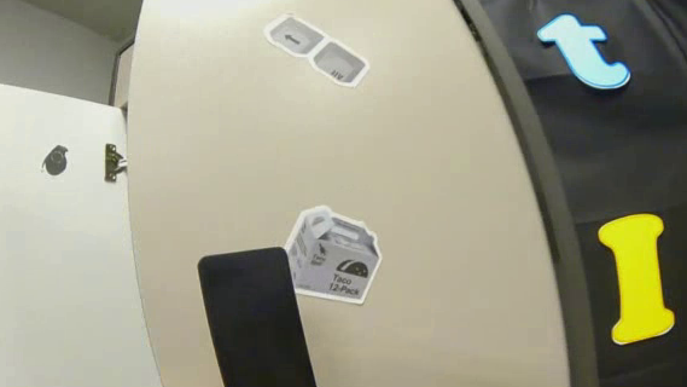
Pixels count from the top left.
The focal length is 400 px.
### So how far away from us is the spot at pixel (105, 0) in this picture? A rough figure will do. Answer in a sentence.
It's about 145 cm away.

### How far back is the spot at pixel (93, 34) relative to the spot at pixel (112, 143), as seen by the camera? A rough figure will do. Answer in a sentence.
The spot at pixel (93, 34) sits 116 cm further back.

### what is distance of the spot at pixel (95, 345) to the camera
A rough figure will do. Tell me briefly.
35 cm from the camera.

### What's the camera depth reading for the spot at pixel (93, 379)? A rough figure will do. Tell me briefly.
32 cm, roughly.

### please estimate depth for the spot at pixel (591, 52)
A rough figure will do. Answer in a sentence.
I'd estimate 81 cm.

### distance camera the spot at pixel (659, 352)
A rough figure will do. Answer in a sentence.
That's 55 cm.

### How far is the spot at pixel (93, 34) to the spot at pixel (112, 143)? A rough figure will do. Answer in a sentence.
I'd say 185 cm.

